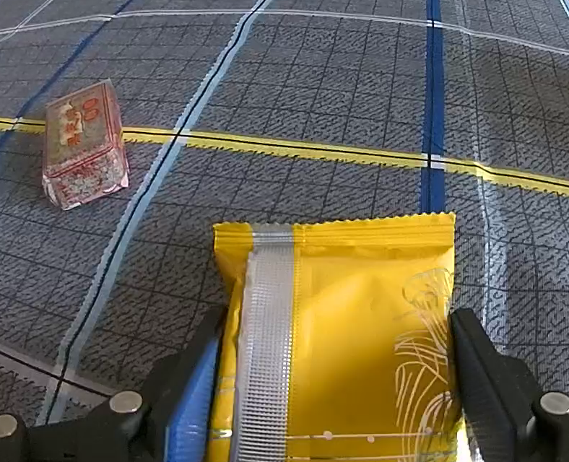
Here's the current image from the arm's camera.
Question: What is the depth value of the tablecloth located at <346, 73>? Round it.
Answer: 8 inches

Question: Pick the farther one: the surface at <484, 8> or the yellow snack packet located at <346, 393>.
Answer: The surface at <484, 8>

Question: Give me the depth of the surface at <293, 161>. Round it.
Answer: 7 inches

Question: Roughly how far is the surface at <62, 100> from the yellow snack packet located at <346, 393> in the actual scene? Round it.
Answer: 6 inches

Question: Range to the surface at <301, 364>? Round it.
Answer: 4 inches

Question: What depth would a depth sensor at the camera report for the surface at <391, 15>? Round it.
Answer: 9 inches

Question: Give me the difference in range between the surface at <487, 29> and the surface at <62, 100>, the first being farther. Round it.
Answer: 2 inches

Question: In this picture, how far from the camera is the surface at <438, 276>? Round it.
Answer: 5 inches

